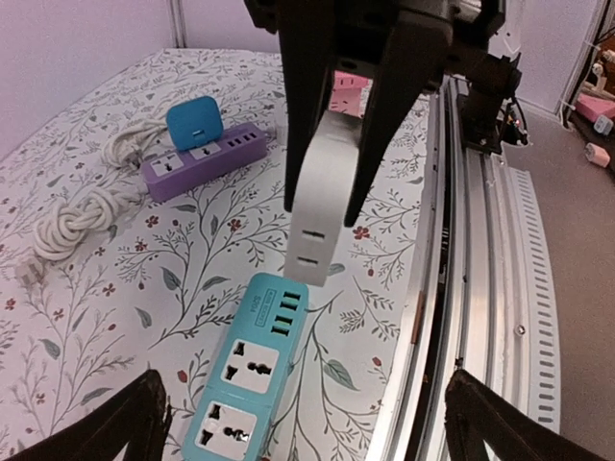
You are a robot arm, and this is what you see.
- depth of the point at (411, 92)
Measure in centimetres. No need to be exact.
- about 10 centimetres
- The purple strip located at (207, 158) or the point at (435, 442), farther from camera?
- the purple strip located at (207, 158)
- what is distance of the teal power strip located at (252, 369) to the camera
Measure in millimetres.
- about 211 millimetres
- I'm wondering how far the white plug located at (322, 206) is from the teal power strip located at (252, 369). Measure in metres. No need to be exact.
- about 0.16 metres
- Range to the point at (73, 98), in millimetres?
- about 556 millimetres
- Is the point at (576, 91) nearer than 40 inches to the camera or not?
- yes
